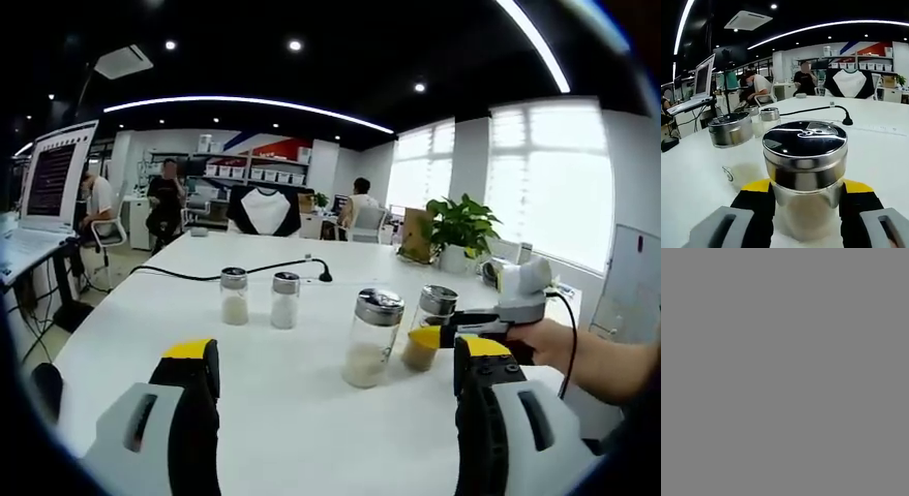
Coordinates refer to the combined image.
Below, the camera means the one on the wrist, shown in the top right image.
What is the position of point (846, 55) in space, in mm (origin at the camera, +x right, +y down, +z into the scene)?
(2223, -2619, 3958)

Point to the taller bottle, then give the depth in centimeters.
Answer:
(770, 119), 28.8 centimeters

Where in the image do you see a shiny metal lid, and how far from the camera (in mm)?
(805, 143), 72 mm

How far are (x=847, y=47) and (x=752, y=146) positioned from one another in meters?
5.462

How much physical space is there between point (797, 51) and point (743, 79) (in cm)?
430.4

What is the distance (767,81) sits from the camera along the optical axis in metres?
2.190

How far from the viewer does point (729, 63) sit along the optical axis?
5.430 feet

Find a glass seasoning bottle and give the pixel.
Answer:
[804,208]

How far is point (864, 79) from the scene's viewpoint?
0.948 metres

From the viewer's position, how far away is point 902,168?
154 millimetres

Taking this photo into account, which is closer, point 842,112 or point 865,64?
point 842,112

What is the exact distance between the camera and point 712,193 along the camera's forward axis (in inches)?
6.79

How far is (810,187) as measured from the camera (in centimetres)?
6.4

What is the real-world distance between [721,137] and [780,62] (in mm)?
6223

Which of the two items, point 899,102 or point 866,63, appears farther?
point 866,63

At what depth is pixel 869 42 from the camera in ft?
10.896

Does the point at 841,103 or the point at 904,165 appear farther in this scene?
the point at 841,103

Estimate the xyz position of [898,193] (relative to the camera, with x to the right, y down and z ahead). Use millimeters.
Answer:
(160, 106, 113)

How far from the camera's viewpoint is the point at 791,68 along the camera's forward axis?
5.779 meters
